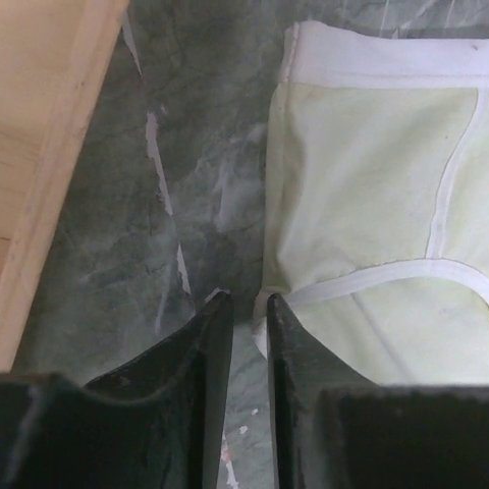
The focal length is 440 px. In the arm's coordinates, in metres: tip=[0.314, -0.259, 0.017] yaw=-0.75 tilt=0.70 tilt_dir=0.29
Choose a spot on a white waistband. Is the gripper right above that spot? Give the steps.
White waistband: pixel (334, 58)
Spot straight below the gripper: (242, 293)
Error right in the image ≈ 0.027 m
Error up in the image ≈ 0.076 m
Image right, in the arm's axes = (cos(yaw), sin(yaw)) = (cos(-0.75), sin(-0.75)) = (0.732, -0.682)
Image up, in the arm's axes = (-sin(yaw), cos(yaw)) = (0.682, 0.732)
Move = error right × image right + error up × image up = 0.027 × (0.732, -0.682) + 0.076 × (0.682, 0.732) = (0.072, 0.037) m
Goal = tip + move = (0.314, -0.259) + (0.072, 0.037) = (0.386, -0.222) m
Distance to move = √(0.072² + 0.037²) = 0.081 m
Lined up (within 0.02 m)? 0.081 ≥ 0.02, so no
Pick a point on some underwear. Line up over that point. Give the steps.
Underwear: pixel (481, 238)
Spot straight below the gripper: (242, 293)
Error right in the image ≈ 0.105 m
Error up in the image ≈ 0.010 m
Image right, in the arm's axes = (cos(yaw), sin(yaw)) = (cos(-0.75), sin(-0.75)) = (0.732, -0.682)
Image up, in the arm's axes = (-sin(yaw), cos(yaw)) = (0.682, 0.732)
Move = error right × image right + error up × image up = 0.105 × (0.732, -0.682) + 0.010 × (0.682, 0.732) = (0.084, -0.064) m
Goal = tip + move = (0.314, -0.259) + (0.084, -0.064) = (0.398, -0.323) m
Distance to move = √(0.084² + (-0.064)²) = 0.106 m
Lined up already (within 0.02 m)? 0.106 ≥ 0.02, so no
